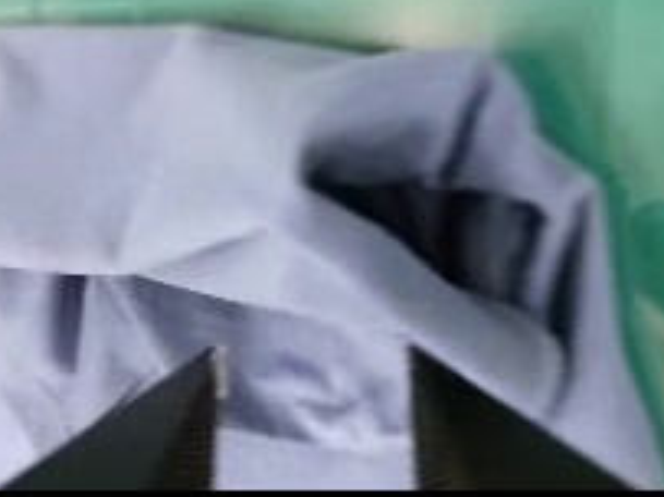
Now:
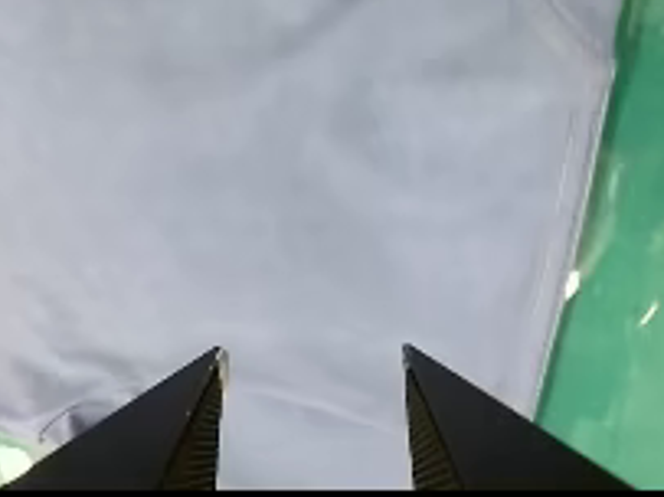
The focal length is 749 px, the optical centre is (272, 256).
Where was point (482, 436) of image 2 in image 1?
on the gripper
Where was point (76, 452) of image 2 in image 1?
on the gripper
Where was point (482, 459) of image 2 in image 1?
on the gripper
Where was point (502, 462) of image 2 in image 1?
on the gripper
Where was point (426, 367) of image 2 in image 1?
on the gripper
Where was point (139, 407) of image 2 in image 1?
on the gripper
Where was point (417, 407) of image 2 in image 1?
on the gripper
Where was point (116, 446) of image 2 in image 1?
on the gripper
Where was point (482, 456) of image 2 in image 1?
on the gripper
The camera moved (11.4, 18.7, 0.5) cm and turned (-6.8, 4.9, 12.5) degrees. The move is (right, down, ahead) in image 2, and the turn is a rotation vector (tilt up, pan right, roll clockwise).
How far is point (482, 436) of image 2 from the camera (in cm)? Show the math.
In image 1: it moves with the camera, so can't triangulate
Depth ≈ 12.1 cm
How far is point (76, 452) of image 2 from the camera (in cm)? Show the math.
In image 1: it moves with the camera, so can't triangulate
Depth ≈ 11.3 cm
